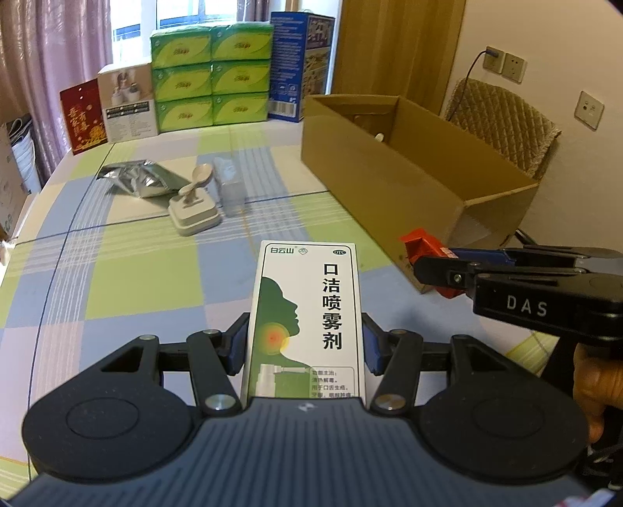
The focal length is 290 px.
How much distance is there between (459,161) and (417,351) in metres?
0.459

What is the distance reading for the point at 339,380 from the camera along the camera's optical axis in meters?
0.117

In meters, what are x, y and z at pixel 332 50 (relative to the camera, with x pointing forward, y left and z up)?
(0.717, -0.079, 0.583)

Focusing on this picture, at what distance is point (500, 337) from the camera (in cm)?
28.4

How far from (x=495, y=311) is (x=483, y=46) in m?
1.080

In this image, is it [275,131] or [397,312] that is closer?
[397,312]

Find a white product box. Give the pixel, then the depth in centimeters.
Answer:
[129,101], 50.2 centimeters

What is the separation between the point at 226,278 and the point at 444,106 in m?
1.073

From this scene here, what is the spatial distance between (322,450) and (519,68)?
3.496ft

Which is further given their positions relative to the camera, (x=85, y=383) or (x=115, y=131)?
(x=115, y=131)

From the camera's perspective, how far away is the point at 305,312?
13.7cm

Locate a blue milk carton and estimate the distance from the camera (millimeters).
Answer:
(300, 62), 567 millimeters

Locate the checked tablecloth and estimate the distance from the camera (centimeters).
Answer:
[136,281], 30.2 centimeters

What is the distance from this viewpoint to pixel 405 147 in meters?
0.552

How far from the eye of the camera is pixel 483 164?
15.55 inches

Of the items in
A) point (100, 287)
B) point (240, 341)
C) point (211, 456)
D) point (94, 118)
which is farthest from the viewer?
point (94, 118)

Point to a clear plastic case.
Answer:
(231, 187)

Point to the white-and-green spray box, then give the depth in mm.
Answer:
(306, 319), 135 mm

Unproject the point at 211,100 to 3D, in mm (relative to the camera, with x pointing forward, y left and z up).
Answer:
(581, 216, 338)

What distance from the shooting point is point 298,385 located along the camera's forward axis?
0.380 ft

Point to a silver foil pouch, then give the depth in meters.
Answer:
[142, 179], 0.386 meters

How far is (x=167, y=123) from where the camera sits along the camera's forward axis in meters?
0.582

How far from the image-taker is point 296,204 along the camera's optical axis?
1.429 feet
